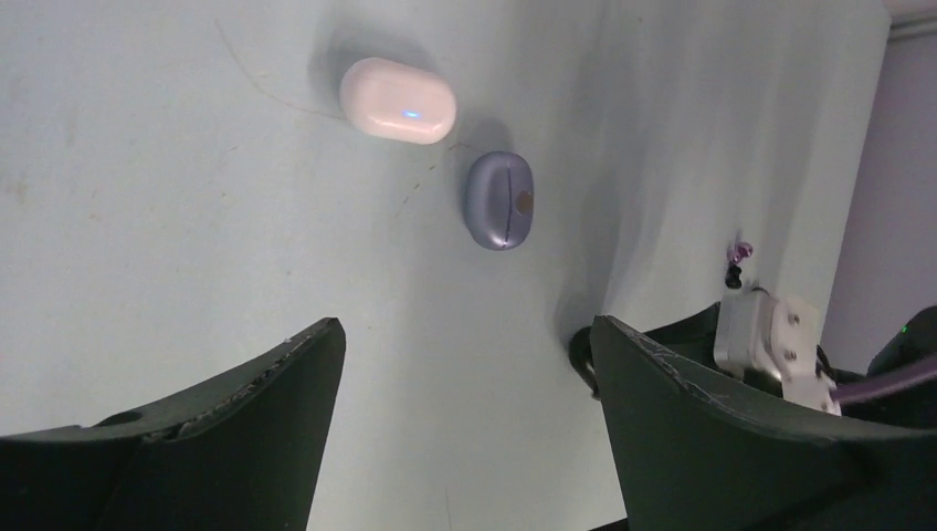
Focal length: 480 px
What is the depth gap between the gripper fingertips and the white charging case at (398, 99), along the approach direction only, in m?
0.144 meters
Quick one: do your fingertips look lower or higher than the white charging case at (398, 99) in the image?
lower
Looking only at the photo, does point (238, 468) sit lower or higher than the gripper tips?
lower
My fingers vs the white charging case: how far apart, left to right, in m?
left 0.036 meters
